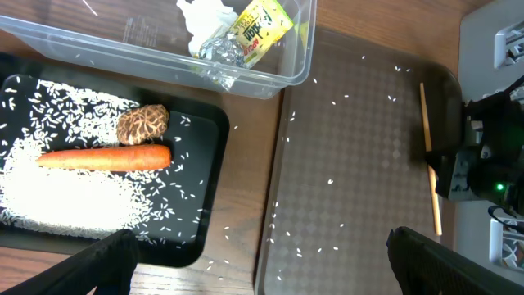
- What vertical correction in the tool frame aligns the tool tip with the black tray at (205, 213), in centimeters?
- down: 14.5 centimeters
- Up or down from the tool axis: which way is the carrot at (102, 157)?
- down
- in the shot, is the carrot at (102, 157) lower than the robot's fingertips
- no
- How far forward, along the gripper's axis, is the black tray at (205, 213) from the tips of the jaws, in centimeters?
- 18.8 centimeters
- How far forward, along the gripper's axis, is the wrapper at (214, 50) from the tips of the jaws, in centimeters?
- 25.3 centimeters
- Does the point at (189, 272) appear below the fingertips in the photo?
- yes
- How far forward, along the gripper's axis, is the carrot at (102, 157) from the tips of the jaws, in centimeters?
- 18.8 centimeters
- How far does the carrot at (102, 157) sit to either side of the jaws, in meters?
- left: 0.179 meters
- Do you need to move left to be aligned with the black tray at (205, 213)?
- yes
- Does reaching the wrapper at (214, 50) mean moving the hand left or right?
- left
